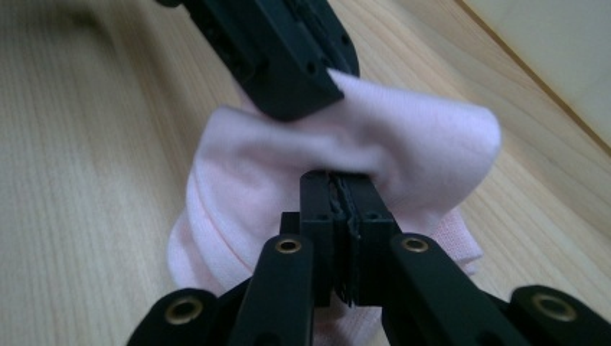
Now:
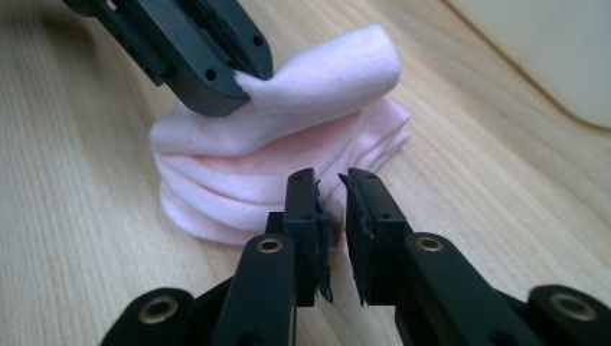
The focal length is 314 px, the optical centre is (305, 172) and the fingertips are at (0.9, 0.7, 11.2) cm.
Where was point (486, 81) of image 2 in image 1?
[533, 122]
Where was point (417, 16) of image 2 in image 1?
[457, 44]
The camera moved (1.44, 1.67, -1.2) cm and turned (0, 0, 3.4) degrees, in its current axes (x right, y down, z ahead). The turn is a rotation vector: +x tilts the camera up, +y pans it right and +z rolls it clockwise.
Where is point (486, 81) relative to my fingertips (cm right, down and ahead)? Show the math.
Match in image 1: (533, 122)
Lens distortion: small
Corrected for the turn = (533, 122) rotated by (0, 0, -3.4) degrees = (530, 109)
Disparity in x = 530 - 486 = 44 px
Pixels from centre = 530 - 305 = 225 px
Depth = (focal length * move right - pixels from centre * move ahead) / disparity = (314 * 1.44 - 225 * (-1.2)) / 44 = (452.16 - (-270)) / 44 = 722.16 / 44 = 16.4 cm
Right of the camera ≈ 9.6 cm
Down from the camera ≈ -4.8 cm
From the fingertips = (right, down, depth) - fingertips = (9.6, -4.8, 16.4) - (0.9, 0.7, 11.2) = (8.7, -5.5, 5.2) cm
Between the fingers? no
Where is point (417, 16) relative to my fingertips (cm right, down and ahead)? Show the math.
Match in image 1: (457, 44)
Lens distortion: small
Corrected for the turn = (457, 44) rotated by (0, 0, -3.4) degrees = (449, 35)
Disparity in x = 449 - 417 = 32 px
Pixels from centre = 449 - 305 = 144 px
Depth = (focal length * move right - pixels from centre * move ahead) / disparity = (314 * 1.44 - 144 * (-1.2)) / 32 = (452.16 - (-172.8)) / 32 = 624.96 / 32 = 19.5 cm
Right of the camera = (x - centre x) * depth / focal length = (417 - 305) * 19.5 / 314 = 7.0 cm
Down from the camera = (y - centre y) * depth / focal length = (16 - 172) * 19.5 / 314 = -9.7 cm
From the fingertips = (right, down, depth) - fingertips = (7.0, -9.7, 19.5) - (0.9, 0.7, 11.2) = (6.1, -10.4, 8.3) cm
Between the fingers? no
